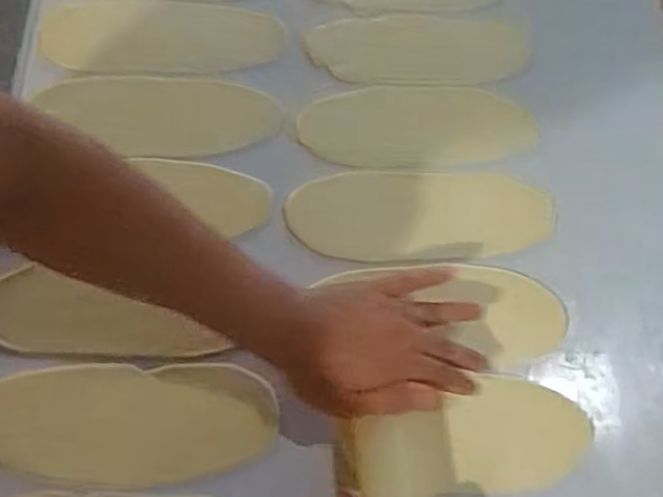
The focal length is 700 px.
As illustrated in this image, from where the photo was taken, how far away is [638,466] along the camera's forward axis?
56.6cm

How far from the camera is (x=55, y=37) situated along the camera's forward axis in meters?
0.677

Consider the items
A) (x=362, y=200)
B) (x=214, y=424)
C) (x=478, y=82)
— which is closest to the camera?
(x=214, y=424)

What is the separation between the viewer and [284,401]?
0.558 meters

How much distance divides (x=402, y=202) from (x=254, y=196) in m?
0.134

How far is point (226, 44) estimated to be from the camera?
2.264 ft

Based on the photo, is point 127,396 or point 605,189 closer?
point 127,396

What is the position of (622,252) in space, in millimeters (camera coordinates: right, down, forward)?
(264, 3, 632)

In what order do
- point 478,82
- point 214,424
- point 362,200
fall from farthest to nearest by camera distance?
point 478,82 → point 362,200 → point 214,424

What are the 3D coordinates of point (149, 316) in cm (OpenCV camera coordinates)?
(-14.8, 5.5, 57.4)

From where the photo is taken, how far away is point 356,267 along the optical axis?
59.9 cm

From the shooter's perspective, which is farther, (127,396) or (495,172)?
(495,172)

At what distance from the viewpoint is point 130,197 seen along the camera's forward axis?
0.438 m

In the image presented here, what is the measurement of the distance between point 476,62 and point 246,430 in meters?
0.425

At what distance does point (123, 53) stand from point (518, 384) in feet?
1.580

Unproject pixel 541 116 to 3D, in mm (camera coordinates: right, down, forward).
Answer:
(211, -133, 691)

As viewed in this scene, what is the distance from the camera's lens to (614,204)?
0.648 meters

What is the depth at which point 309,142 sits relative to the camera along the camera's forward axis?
2.137 feet

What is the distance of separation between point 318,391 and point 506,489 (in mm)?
171

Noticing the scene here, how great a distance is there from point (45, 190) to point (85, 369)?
0.596ft

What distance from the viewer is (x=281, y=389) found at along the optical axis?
22.11 inches

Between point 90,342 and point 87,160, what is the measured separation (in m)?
0.194

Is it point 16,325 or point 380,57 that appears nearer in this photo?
point 16,325
